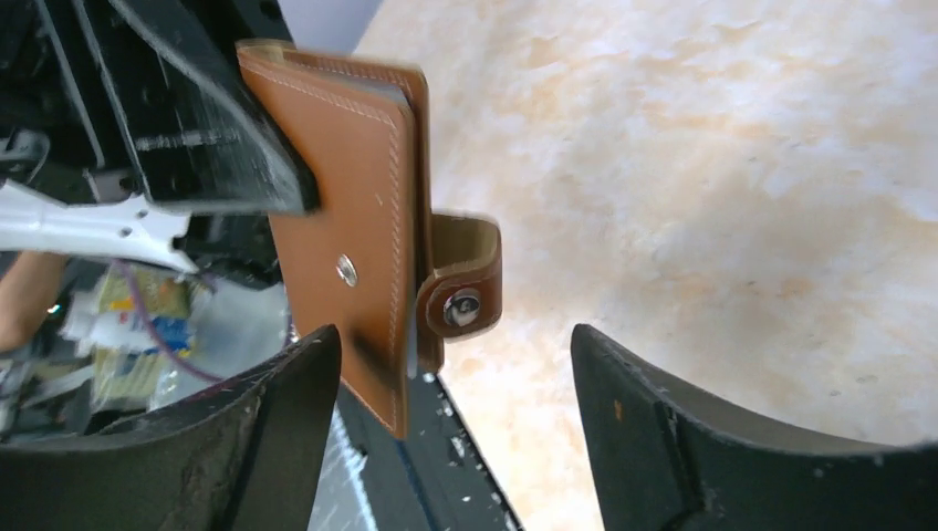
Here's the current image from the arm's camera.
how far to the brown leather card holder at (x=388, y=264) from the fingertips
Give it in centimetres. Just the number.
4.1
